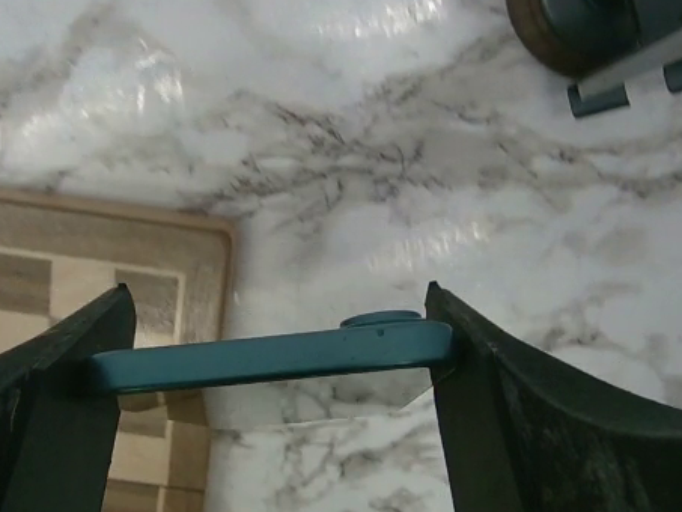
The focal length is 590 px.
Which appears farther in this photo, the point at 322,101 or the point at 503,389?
the point at 322,101

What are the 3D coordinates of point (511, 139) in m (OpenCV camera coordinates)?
(0.083, -0.058, 0.293)

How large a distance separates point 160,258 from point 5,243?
0.244 feet

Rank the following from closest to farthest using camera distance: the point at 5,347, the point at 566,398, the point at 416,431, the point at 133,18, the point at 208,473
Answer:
the point at 566,398, the point at 133,18, the point at 5,347, the point at 208,473, the point at 416,431

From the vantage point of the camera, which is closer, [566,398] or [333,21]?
[566,398]

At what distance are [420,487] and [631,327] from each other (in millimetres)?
148

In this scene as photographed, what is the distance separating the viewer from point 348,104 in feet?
0.930

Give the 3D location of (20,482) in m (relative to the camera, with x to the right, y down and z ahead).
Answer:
(-0.048, 0.034, 0.087)

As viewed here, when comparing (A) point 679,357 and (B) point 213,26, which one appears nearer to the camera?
(B) point 213,26

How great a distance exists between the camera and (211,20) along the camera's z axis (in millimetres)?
268

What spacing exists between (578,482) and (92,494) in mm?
93

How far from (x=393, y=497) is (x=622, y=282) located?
6.96 inches

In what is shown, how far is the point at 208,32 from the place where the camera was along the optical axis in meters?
0.269

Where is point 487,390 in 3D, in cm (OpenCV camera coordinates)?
(2.4, 2.2, 9.9)

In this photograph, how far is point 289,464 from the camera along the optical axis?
34.5cm

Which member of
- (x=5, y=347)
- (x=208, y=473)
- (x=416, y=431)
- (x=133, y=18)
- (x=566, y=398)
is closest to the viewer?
(x=566, y=398)

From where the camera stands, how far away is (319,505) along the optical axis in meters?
0.355

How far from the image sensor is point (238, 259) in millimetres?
305

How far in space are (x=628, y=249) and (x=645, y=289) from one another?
0.084 feet

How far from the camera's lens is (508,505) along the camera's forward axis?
91 mm

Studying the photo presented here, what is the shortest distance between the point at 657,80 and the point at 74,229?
287 mm

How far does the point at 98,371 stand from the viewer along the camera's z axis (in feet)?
0.361

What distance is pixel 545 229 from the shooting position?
30.9 centimetres
